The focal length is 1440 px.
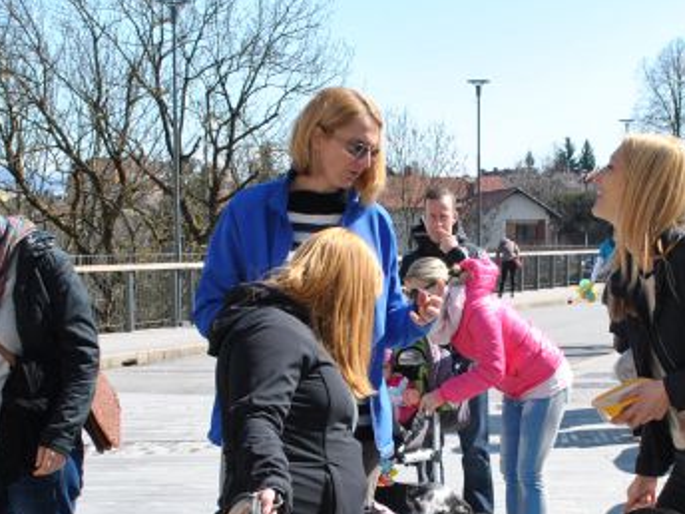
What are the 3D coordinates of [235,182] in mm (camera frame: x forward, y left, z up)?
(37246, 2691, 1865)

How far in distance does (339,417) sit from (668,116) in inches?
2908

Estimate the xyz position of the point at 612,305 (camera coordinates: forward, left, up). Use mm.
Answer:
(4294, -807, -145)

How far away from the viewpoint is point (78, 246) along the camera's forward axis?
3624cm

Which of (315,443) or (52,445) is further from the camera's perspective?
(52,445)

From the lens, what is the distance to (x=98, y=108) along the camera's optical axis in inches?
1406

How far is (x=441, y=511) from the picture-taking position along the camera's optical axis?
4.73m

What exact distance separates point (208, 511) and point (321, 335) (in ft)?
20.7

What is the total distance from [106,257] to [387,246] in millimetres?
26500

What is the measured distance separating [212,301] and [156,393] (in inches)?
555

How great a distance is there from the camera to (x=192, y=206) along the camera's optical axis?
36.9 meters

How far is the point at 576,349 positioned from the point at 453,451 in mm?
12899

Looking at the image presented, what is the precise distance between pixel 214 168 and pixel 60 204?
13.0ft

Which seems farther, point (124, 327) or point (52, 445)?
point (124, 327)

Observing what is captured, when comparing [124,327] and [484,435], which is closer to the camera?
[484,435]

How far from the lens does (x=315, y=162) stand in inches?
171

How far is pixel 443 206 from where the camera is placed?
8.00 meters

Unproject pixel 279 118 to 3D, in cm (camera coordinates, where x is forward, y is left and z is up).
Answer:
(3689, 155, 343)

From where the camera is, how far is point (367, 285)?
11.9 feet

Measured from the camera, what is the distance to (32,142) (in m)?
35.6

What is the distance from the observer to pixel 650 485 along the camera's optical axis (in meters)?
4.22

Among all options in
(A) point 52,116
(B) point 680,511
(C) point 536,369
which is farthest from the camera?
(A) point 52,116

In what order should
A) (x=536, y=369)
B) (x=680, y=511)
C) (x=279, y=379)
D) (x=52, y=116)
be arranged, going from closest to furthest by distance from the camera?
(x=279, y=379) < (x=680, y=511) < (x=536, y=369) < (x=52, y=116)
